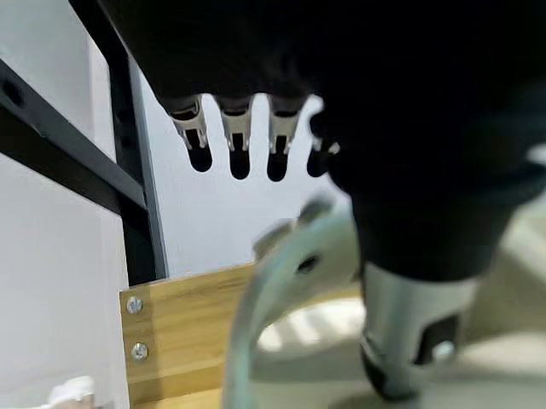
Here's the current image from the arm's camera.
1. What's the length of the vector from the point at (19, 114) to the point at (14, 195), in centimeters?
11.6 cm
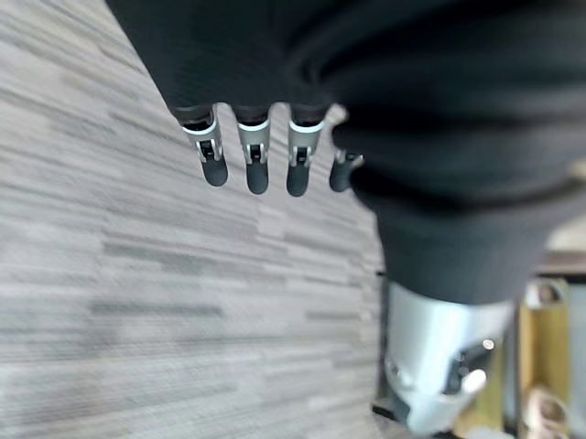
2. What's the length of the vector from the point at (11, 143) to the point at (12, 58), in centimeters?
14.7 cm
